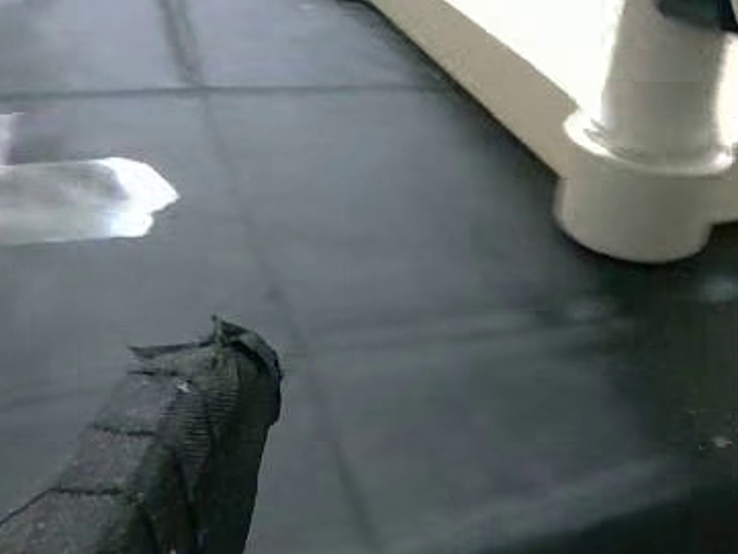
Query: Estimate the distance from the camera to the point at column 436, row 246. In cm, please. Number only.
Result: 28.0
Query: Does the point at column 675, row 463 lie beyond 10 centimeters of the camera?
Result: yes
Query: How far into the scene is the point at column 332, row 352, counting from the camera, in cm? Number only.
Result: 22.9
Query: I wonder if the point at column 19, row 72 is further away from the camera than the point at column 610, row 121.
Result: yes
Query: distance camera the point at column 497, row 125
In cm, please. Number only.
Result: 37.6
Query: From this vantage point, how far off is the point at column 199, row 78, in cm? Number only.
Result: 40.0
Query: Roughly how far is the point at column 332, row 352 from the point at column 497, row 125 in the actual scene, in cm? Number only.
Result: 18.5
Query: Measure the straight-line distance from the point at column 610, row 121 to the point at column 675, row 463. In cm, please. Number only.
Result: 11.9
